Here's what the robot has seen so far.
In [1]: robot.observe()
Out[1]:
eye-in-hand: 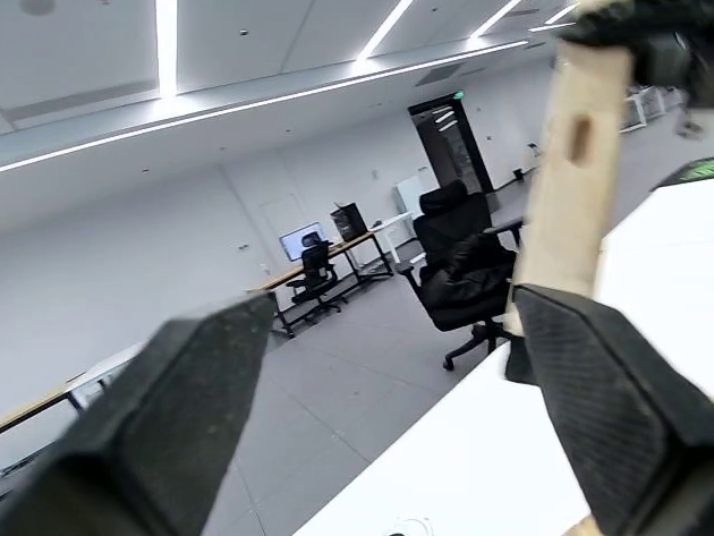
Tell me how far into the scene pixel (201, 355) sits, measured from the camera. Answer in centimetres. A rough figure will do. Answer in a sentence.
The scene depth at pixel (201, 355) is 7 centimetres.
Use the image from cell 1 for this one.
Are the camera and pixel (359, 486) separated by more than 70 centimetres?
no
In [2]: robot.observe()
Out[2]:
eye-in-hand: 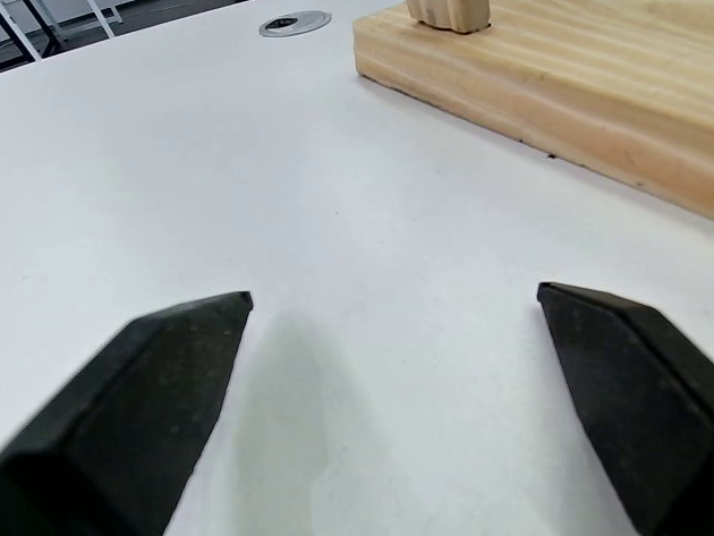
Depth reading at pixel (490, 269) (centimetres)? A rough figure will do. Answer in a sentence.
The camera sees pixel (490, 269) at a depth of 11 centimetres.
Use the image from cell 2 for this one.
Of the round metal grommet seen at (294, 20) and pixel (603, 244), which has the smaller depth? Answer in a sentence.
Measured from the camera, the closer of the round metal grommet seen at (294, 20) and pixel (603, 244) is pixel (603, 244).
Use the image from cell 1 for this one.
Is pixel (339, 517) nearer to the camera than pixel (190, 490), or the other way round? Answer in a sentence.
Checking pixel (190, 490) against pixel (339, 517), the one with less depth is pixel (190, 490).
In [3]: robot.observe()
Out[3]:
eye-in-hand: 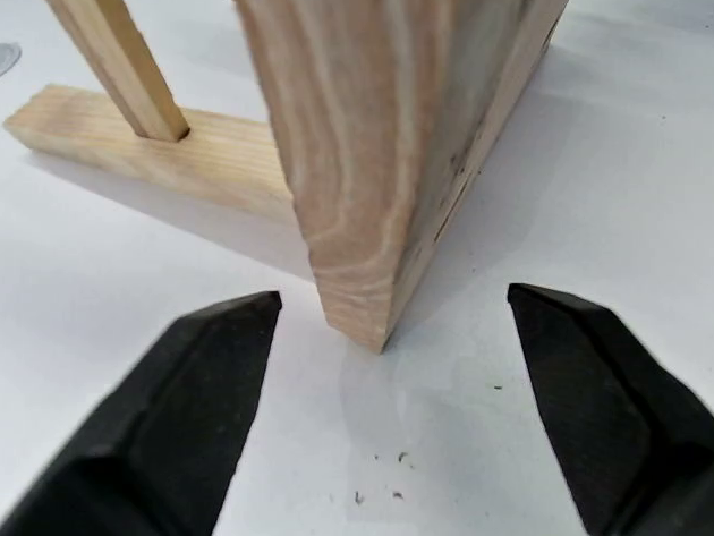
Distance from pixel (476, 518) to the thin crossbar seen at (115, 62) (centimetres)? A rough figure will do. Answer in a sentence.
Between the thin crossbar seen at (115, 62) and pixel (476, 518), the distance is 23 centimetres.
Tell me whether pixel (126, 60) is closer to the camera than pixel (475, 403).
no
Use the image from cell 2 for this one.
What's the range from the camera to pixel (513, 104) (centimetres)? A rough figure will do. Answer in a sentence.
The camera sees pixel (513, 104) at a depth of 15 centimetres.
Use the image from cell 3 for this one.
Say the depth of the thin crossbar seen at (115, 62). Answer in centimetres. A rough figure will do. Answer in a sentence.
The camera sees the thin crossbar seen at (115, 62) at a depth of 15 centimetres.
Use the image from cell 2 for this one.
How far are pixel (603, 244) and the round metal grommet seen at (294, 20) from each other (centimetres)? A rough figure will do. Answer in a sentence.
Going straight from pixel (603, 244) to the round metal grommet seen at (294, 20) covers 31 centimetres.
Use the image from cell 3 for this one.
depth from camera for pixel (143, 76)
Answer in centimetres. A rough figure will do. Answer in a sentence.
Relative to the camera, pixel (143, 76) sits at a depth of 16 centimetres.
